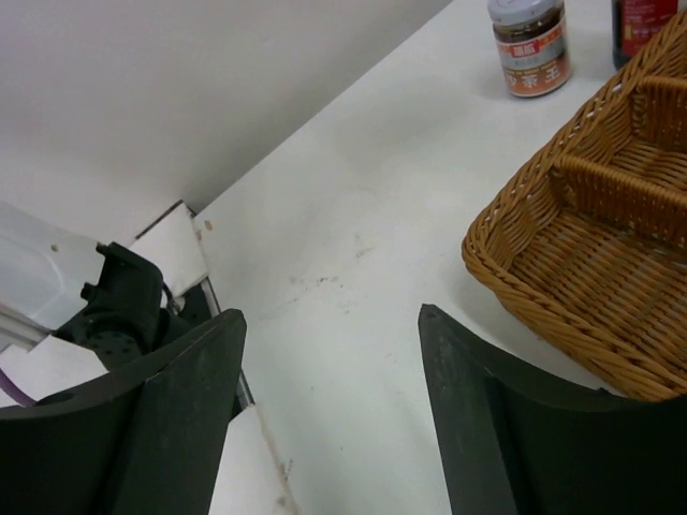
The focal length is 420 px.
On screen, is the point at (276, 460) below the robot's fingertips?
yes
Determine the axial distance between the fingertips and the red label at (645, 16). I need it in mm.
about 276 mm
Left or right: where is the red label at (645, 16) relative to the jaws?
right
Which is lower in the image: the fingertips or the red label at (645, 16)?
the fingertips
